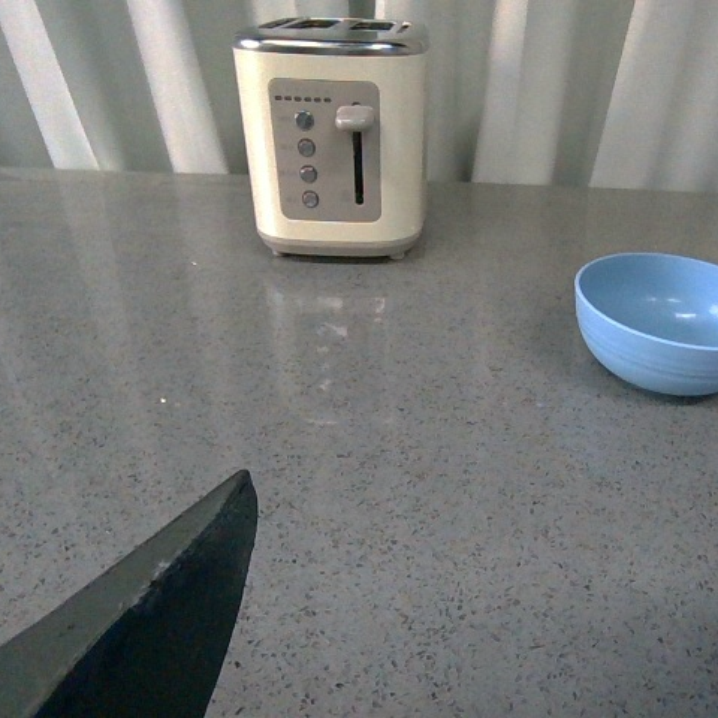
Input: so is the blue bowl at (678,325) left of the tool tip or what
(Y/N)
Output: N.
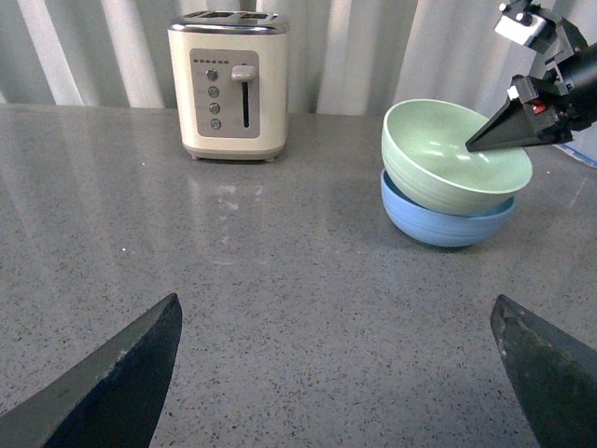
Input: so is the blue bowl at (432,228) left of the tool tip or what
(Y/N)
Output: N.
